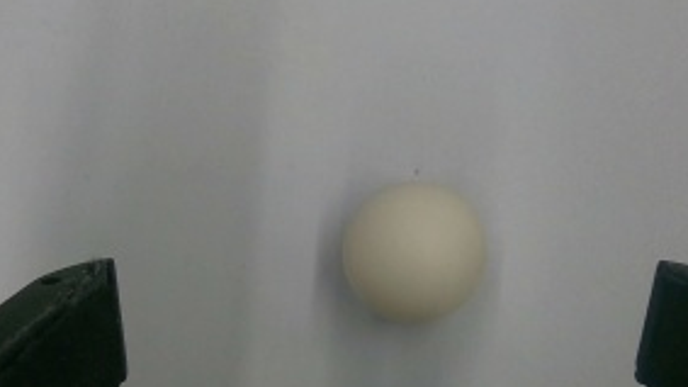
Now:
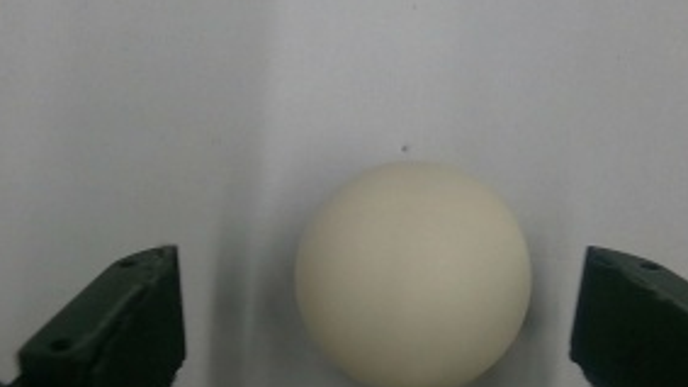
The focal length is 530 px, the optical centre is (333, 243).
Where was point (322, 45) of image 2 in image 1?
[363, 104]
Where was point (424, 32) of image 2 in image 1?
[431, 96]
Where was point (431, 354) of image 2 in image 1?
[420, 294]
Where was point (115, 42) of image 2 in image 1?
[228, 101]
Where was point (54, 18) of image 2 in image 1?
[189, 85]
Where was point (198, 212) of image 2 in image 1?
[278, 213]
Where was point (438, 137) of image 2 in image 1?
[439, 166]
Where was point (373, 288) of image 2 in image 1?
[386, 254]
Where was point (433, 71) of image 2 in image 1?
[436, 122]
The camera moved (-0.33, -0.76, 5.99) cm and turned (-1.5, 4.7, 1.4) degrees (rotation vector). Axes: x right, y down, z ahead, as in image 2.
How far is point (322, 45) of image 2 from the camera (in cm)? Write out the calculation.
Same point in image 1: (363, 104)
Lens distortion: small
With the camera's turn undone = (363, 104) rotated by (1.5, -4.7, -1.4) degrees = (316, 89)
Disparity in y = 89 - 45 = 44 px
Pixels from centre = 89 - 243 = -154 px
Depth = (focal length * move down - pixels from centre * move ahead) / disparity = (530 * (-0.76) - (-154) * 5.99) / 44 = (-402.8 - (-922.46)) / 44 = 519.66 / 44 = 11.8 cm
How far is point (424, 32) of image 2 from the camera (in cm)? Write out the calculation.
Same point in image 1: (431, 96)
Lens distortion: small
With the camera's turn undone = (431, 96) rotated by (1.5, -4.7, -1.4) degrees = (383, 81)
Disparity in y = 81 - 32 = 49 px
Pixels from centre = 81 - 243 = -162 px
Depth = (focal length * move down - pixels from centre * move ahead) / disparity = (530 * (-0.76) - (-162) * 5.99) / 49 = (-402.8 - (-970.38)) / 49 = 567.58 / 49 = 11.6 cm
